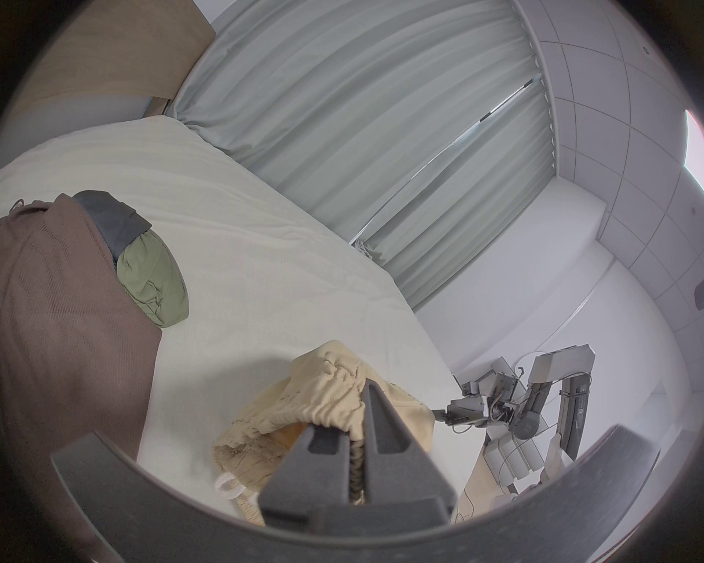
[request] 600 millimeters: is the point at column 495, row 138 farther than that from the camera? Reply YES or NO.
[reply] YES.
[request] In terms of distance from the camera, by what margin does the point at column 492, row 260 exceed the point at column 250, row 272?
[reply] 1511 millimeters.
[request] Please tell me the depth of the point at column 420, row 280 as seen from the camera.
[reply] 1929 millimeters.
[request] Depth estimate for the point at column 191, row 392, please.
[reply] 159 millimeters.
[request] The point at column 420, row 280 from the point at column 492, row 260, distance?
[reply] 961 millimeters.
[request] the depth at the point at column 202, row 349?
[reply] 210 millimeters.
